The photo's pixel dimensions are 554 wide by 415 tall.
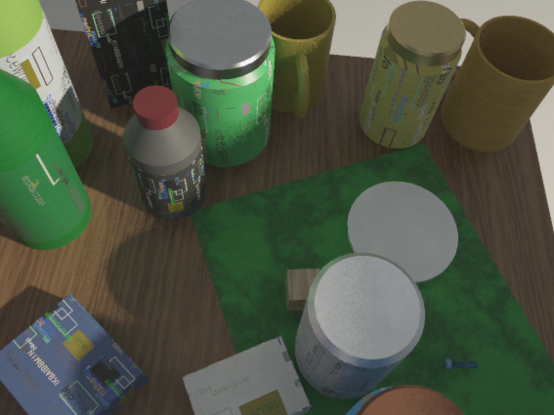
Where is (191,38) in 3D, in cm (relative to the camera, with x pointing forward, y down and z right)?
(41.5, -12.6, -6.4)

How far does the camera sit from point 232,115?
44.8cm

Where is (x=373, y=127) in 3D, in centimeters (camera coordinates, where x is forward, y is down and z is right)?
(52.0, -7.5, 9.1)

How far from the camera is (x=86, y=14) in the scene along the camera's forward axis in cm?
44.2

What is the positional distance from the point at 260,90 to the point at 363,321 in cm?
20.1

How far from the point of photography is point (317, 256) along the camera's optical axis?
18.89 inches

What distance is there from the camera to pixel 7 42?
36.9cm

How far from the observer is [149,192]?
45.4 cm

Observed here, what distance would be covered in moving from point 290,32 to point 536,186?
0.282 meters

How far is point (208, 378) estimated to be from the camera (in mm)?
401

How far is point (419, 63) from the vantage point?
1.424 feet

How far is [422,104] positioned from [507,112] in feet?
0.269

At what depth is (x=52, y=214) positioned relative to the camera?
1.417 ft

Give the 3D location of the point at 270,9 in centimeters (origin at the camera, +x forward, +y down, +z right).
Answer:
(51.2, -18.3, -0.6)

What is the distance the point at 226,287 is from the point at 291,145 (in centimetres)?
15.4

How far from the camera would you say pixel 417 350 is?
445 mm
